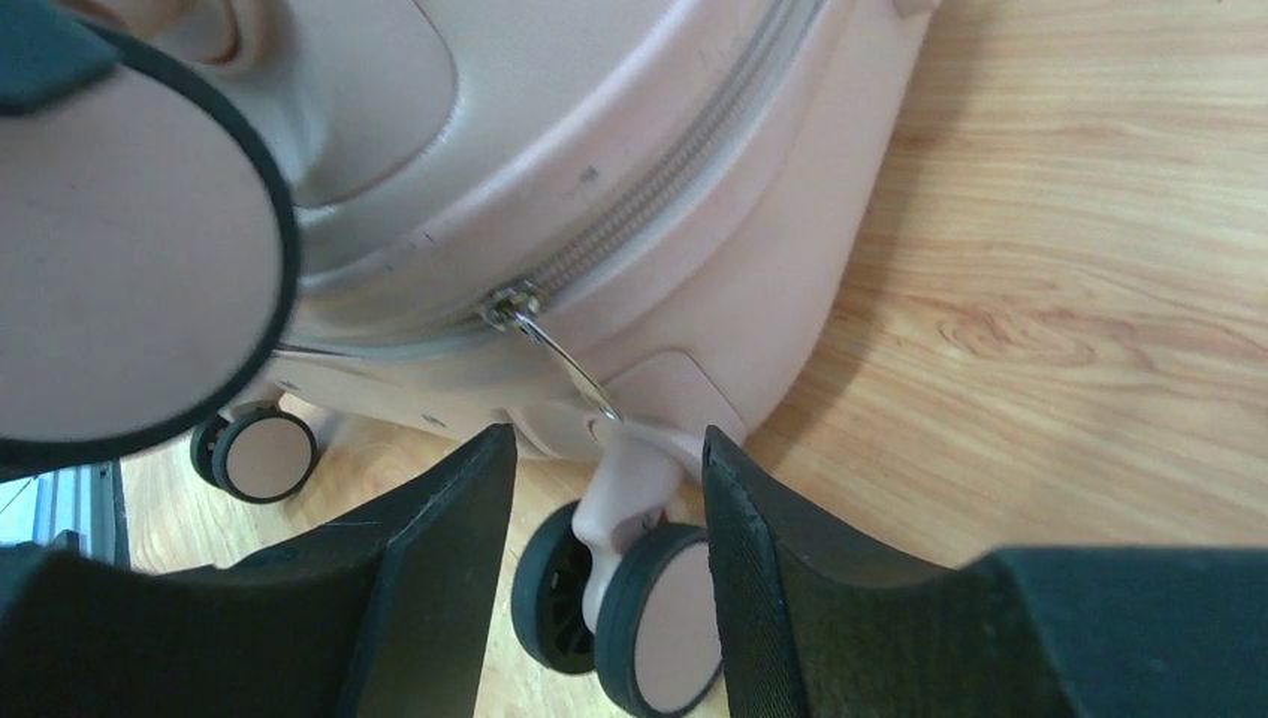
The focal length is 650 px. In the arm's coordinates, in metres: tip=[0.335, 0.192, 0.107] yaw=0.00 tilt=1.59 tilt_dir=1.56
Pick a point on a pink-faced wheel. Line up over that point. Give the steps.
Pink-faced wheel: pixel (658, 621)
Where the gripper would land: (746, 581)
Gap right in the picture: about -0.015 m
Gap up in the picture: about -0.022 m
Picture right, in the arm's axes = (cos(yaw), sin(yaw)) = (cos(0.00), sin(0.00)) = (1.000, 0.000)
Picture up, in the arm's axes = (-sin(yaw), cos(yaw)) = (0.000, 1.000)
Move = gap right * picture right + gap up * picture up = -0.015 * (1.000, 0.000) + (-0.022) * (0.000, 1.000) = (-0.015, -0.022) m
Target = tip + move = (0.335, 0.192) + (-0.015, -0.022) = (0.320, 0.170) m
Distance to move = sqrt((-0.015)^2 + (-0.022)^2) = 0.027 m
Lined up before moving (within 0.02 m)? 0.027 >= 0.02, so no
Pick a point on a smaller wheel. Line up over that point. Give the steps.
Smaller wheel: pixel (257, 453)
Where the gripper would land: (746, 581)
Gap right in the picture: about -0.273 m
Gap up in the picture: about 0.117 m
Picture right, in the arm's axes = (cos(yaw), sin(yaw)) = (cos(0.00), sin(0.00)) = (1.000, 0.000)
Picture up, in the arm's axes = (-sin(yaw), cos(yaw)) = (0.000, 1.000)
Move = gap right * picture right + gap up * picture up = -0.273 * (1.000, 0.000) + 0.117 * (0.000, 1.000) = (-0.273, 0.117) m
Target = tip + move = (0.335, 0.192) + (-0.273, 0.117) = (0.062, 0.309) m
Distance to move = sqrt((-0.273)^2 + 0.117^2) = 0.297 m
Lined up before moving (within 0.02 m)? 0.297 >= 0.02, so no
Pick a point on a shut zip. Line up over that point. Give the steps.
Shut zip: pixel (673, 180)
Where the gripper would land: (746, 581)
Gap right in the picture: about 0.031 m (measured in the arm's xy plane; from this camera angle, the point appears left of the landing spot)
Gap up in the picture: about 0.051 m
Picture right, in the arm's axes = (cos(yaw), sin(yaw)) = (cos(0.00), sin(0.00)) = (1.000, 0.000)
Picture up, in the arm's axes = (-sin(yaw), cos(yaw)) = (0.000, 1.000)
Move = gap right * picture right + gap up * picture up = 0.031 * (1.000, 0.000) + 0.051 * (0.000, 1.000) = (0.031, 0.051) m
Target = tip + move = (0.335, 0.192) + (0.031, 0.051) = (0.366, 0.243) m
Distance to move = sqrt(0.031^2 + 0.051^2) = 0.060 m
Lined up before moving (within 0.02 m)? 0.060 >= 0.02, so no
